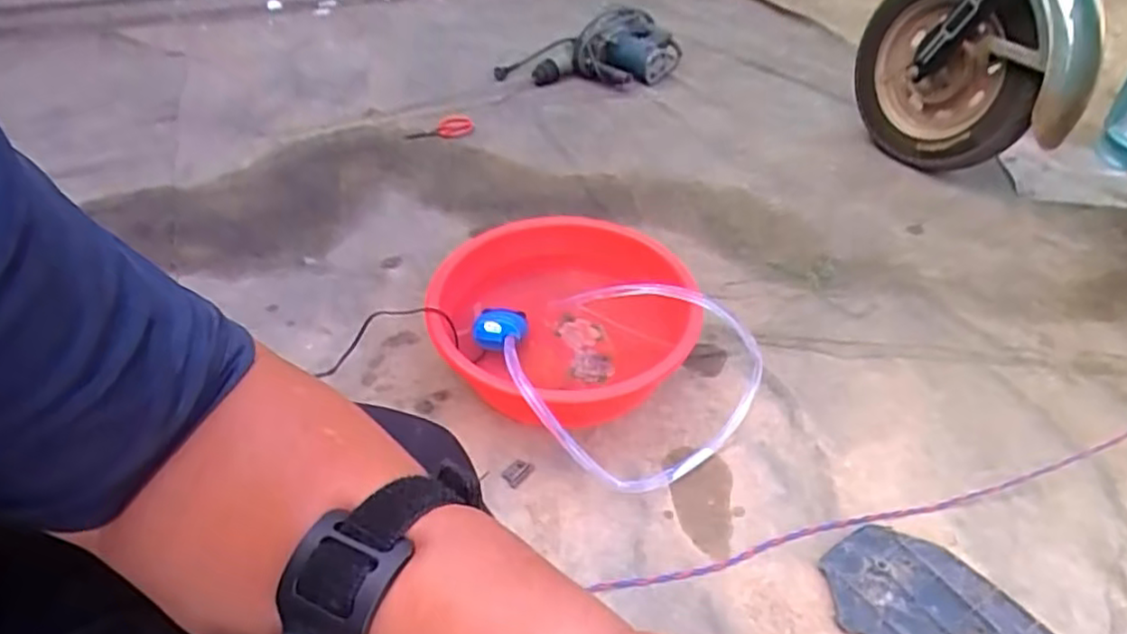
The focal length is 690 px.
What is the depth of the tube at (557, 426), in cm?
98.5
